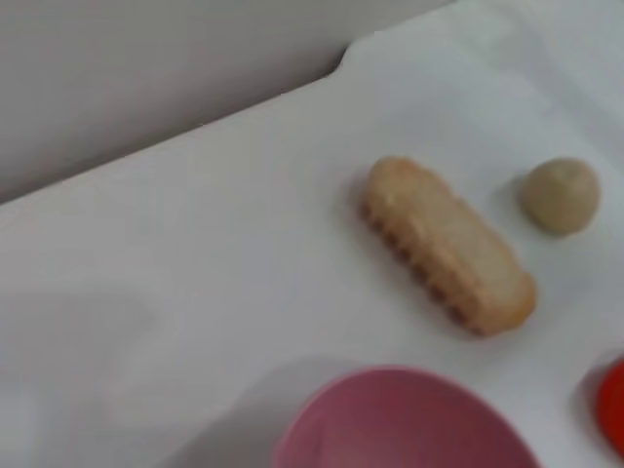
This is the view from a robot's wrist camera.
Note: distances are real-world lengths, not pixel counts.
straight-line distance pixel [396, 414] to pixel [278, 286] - 11.2 cm
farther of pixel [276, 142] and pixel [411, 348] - pixel [276, 142]
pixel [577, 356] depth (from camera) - 41.4 cm
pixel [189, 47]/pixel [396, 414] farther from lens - pixel [189, 47]
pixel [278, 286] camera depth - 38.4 cm
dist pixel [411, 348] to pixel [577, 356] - 12.4 cm
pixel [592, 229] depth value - 48.3 cm
